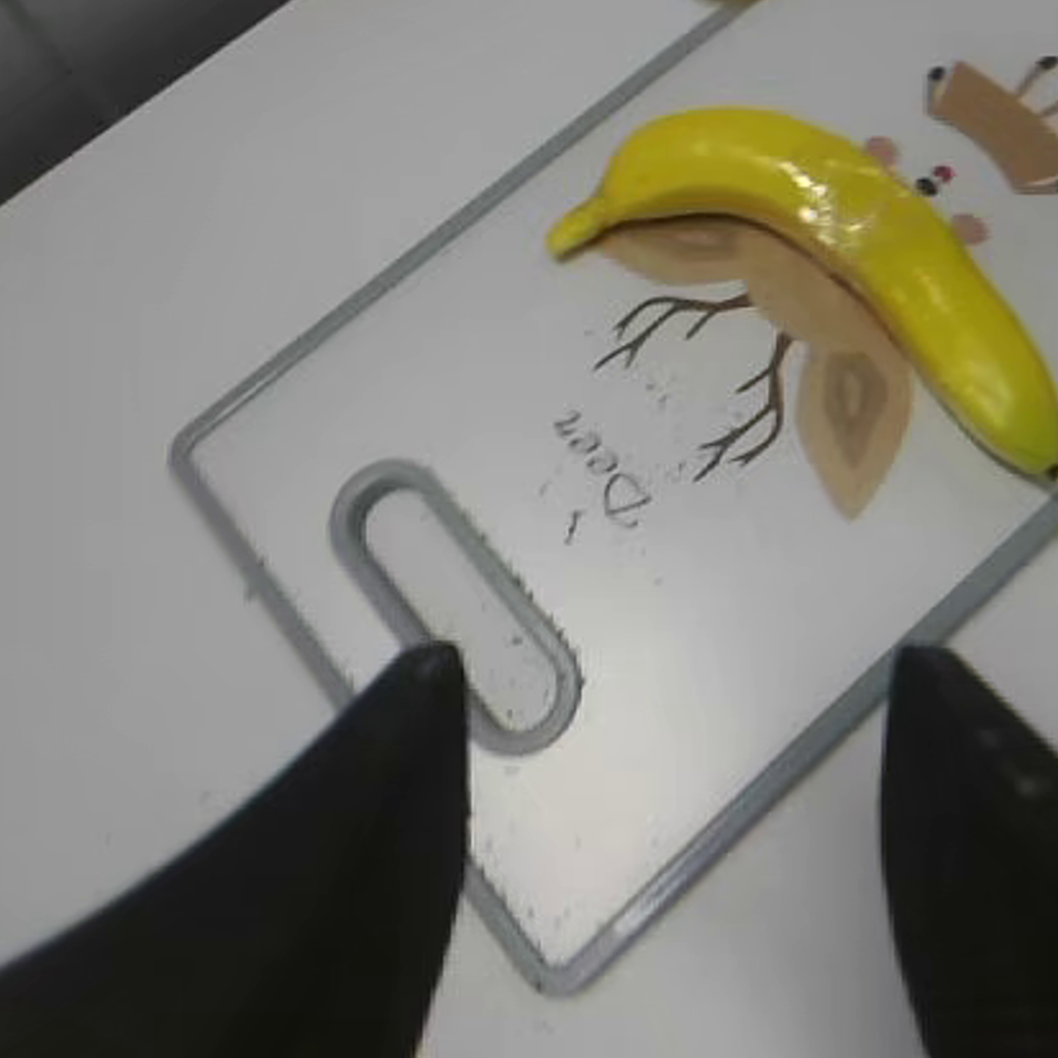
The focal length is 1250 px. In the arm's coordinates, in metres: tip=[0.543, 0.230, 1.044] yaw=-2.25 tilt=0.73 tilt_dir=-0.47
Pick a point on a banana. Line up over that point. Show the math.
Banana: at (767, 167)
Spot straight below the gripper: (821, 836)
Offset right in the image: about -0.008 m
Offset up in the image: about 0.199 m
Image right, in the arm's axes = (cos(yaw), sin(yaw)) = (cos(-2.25), sin(-2.25)) = (-0.628, -0.778)
Image up, in the arm's axes = (-sin(yaw), cos(yaw)) = (0.778, -0.628)
Move = offset right * image right + offset up * image up = -0.008 * (-0.628, -0.778) + 0.199 * (0.778, -0.628) = (0.160, -0.119) m
Goal = tip + move = (0.543, 0.230) + (0.160, -0.119) = (0.703, 0.111) m
Length of the move = sqrt(0.160^2 + (-0.119)^2) = 0.199 m
Lined up before the move (within 0.02 m)? 0.199 >= 0.02, so no
